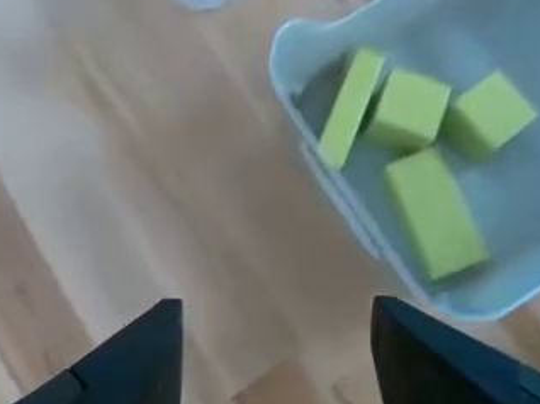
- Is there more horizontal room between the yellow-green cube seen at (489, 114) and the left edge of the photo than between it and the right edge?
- yes
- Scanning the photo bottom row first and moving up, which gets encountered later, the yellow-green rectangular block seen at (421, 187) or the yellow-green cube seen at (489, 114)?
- the yellow-green cube
